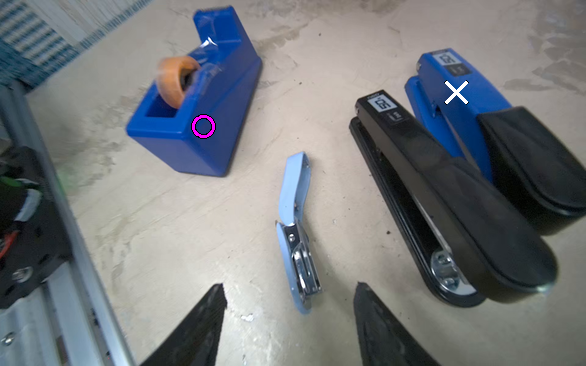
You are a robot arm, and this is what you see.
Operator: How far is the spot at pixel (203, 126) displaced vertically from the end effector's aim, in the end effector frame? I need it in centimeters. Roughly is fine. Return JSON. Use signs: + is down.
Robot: {"down_cm": -5}
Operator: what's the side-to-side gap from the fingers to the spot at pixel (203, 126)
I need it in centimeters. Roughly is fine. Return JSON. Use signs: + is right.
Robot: {"right_cm": -7}
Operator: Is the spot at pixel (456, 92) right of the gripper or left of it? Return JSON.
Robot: {"estimate": "right"}
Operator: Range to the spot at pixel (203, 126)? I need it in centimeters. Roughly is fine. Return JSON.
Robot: {"estimate_cm": 16}
